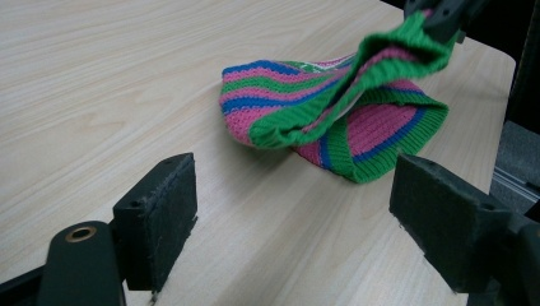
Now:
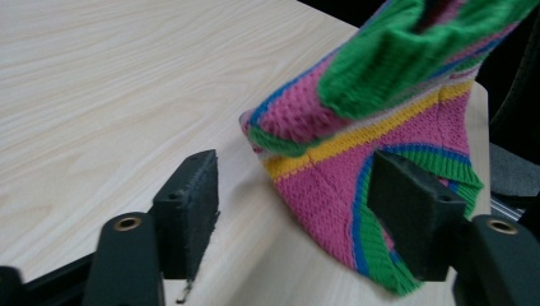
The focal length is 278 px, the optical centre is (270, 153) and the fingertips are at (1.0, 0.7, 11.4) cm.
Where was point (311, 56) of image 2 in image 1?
[335, 27]
